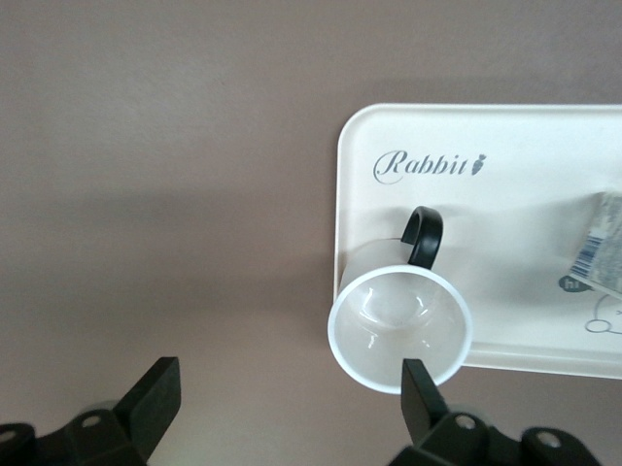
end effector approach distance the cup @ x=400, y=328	6.8 inches.
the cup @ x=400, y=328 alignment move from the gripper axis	Right 3.5 inches, then down 1.4 inches.
